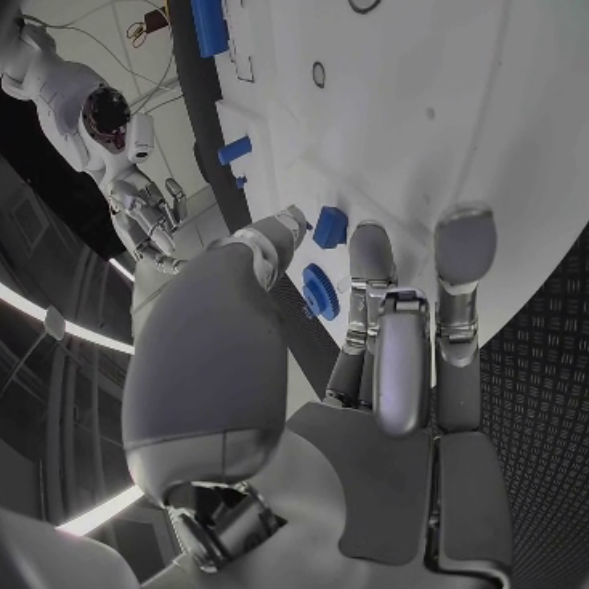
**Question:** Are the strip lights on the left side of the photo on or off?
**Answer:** On

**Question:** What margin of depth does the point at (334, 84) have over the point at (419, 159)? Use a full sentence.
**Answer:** From the camera, the point at (334, 84) is more distant than the point at (419, 159) by 0.8 inches.

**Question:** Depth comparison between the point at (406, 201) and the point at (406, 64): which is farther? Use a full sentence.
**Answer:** When the point at (406, 201) and the point at (406, 64) are compared by camera distance, the farther is the point at (406, 201).

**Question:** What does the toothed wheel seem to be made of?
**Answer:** Plastic

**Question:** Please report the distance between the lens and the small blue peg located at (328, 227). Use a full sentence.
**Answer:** The distance from the camera to the small blue peg located at (328, 227) comes out to 5.7 inches.

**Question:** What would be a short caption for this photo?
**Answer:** Robot hand above a table with blue parts

